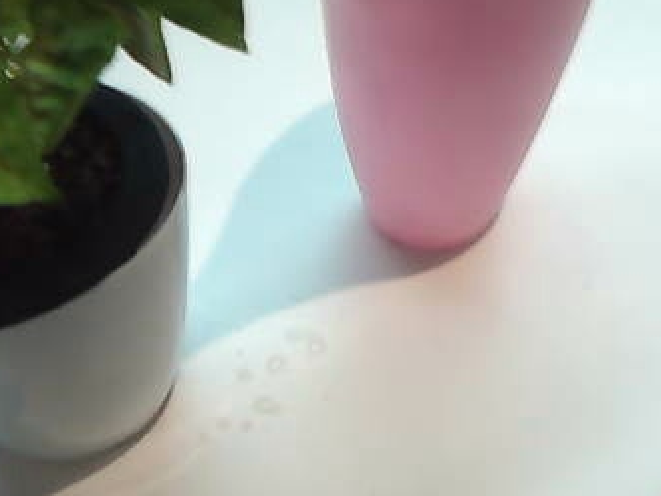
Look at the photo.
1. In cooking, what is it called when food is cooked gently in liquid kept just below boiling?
Simmering
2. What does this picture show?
It shows a green-leaved plant in a white pot beside a tapered pink container on a pale surface.
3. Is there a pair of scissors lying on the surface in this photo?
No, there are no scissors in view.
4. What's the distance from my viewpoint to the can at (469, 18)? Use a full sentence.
Relative to the camera, the can at (469, 18) sits at a depth of 0.344 m.
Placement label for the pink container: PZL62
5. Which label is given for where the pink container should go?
PZL62
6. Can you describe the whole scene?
A potted plant with green leaves sits at the left in a white pot with a dark inside, and a tapered pink container stands to its right. Both are on a plain, pale surface, with a bluish shadow stretching between them. A few small, faint ring-like marks are visible on the surface in front.
